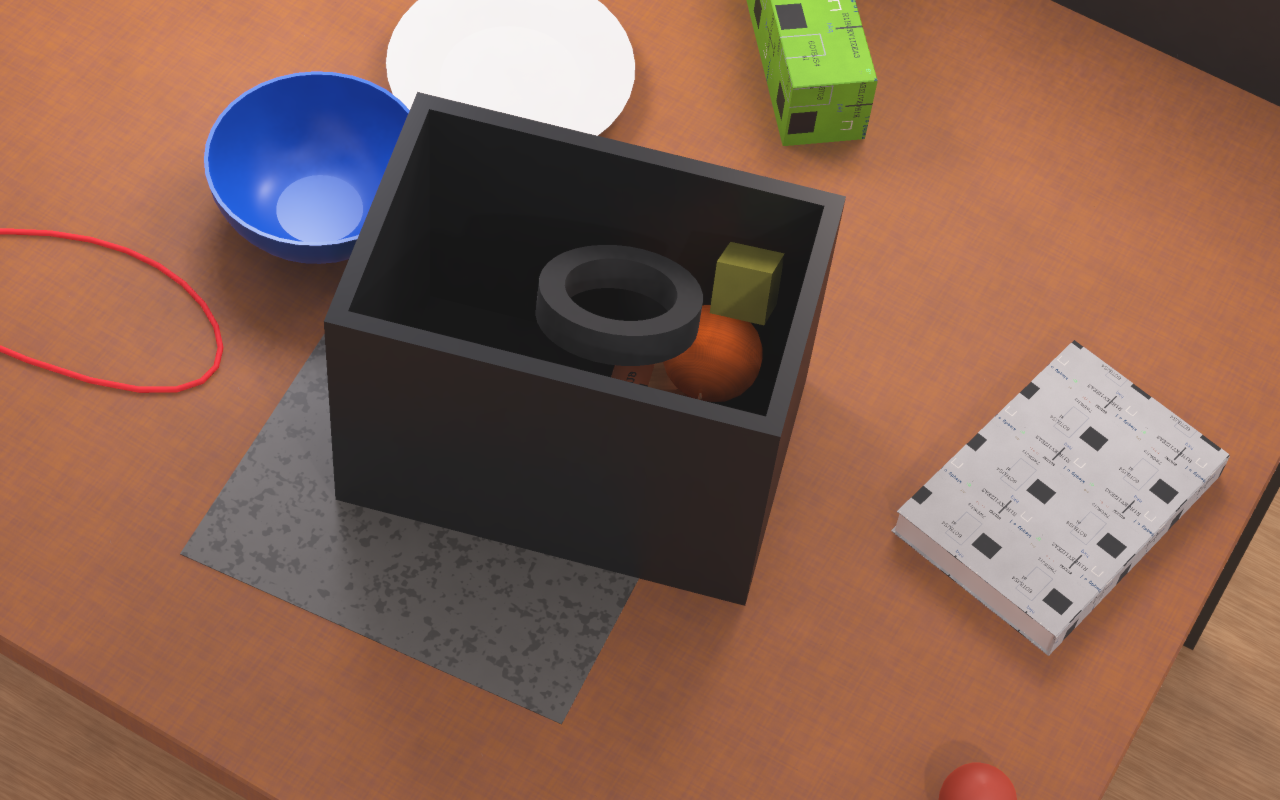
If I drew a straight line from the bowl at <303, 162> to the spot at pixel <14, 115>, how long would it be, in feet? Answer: Approximately 0.8ft.
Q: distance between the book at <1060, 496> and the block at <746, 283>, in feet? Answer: About 1.0ft.
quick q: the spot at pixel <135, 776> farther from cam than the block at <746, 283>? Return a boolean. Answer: true
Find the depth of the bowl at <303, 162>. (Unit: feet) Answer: 6.4ft or so.
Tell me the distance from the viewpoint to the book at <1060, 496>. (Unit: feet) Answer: The camera is 5.9ft from the book at <1060, 496>.
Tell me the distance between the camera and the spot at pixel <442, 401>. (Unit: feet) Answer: Roughly 5.4ft from the viewpoint.
